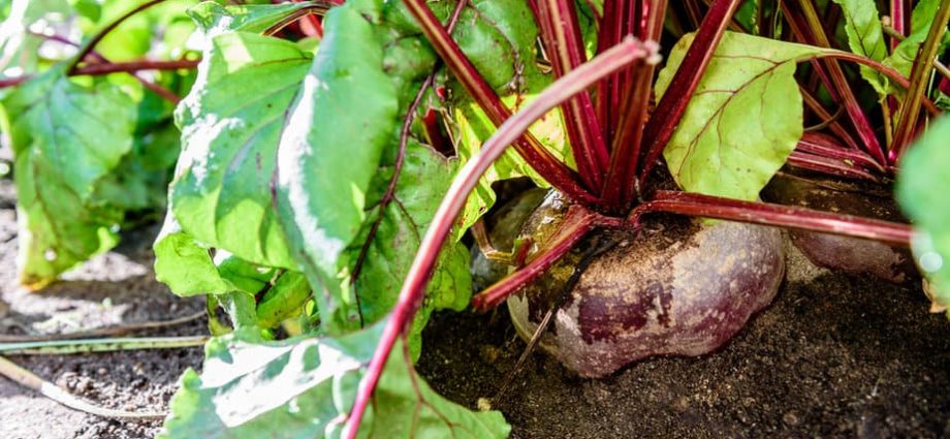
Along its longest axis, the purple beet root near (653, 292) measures four inches.
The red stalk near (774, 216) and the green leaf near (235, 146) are seven inches apart.
